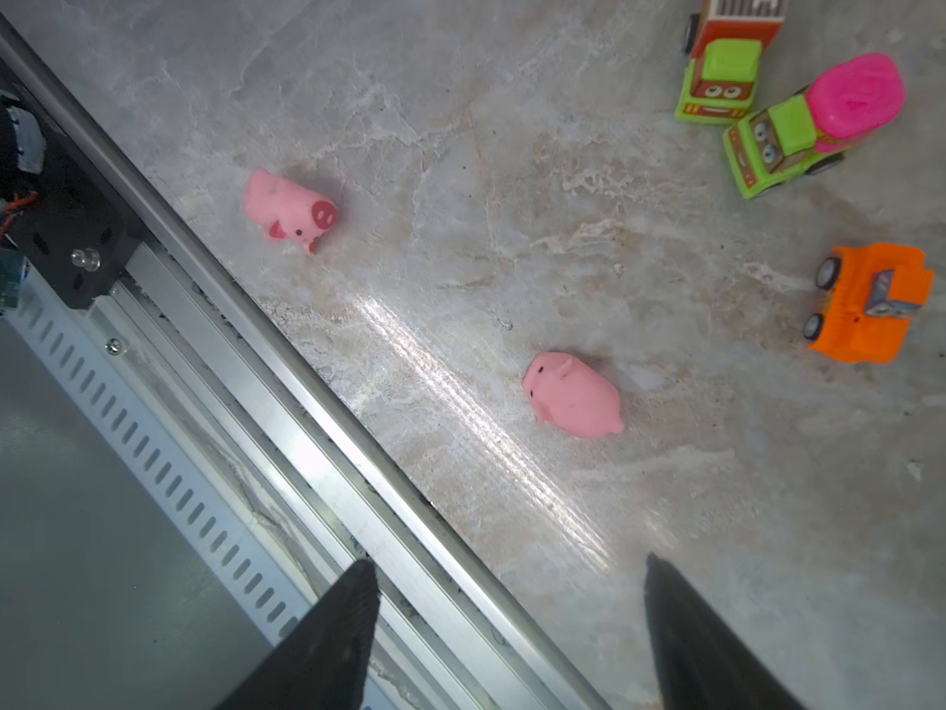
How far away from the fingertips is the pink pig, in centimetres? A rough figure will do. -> 9 centimetres
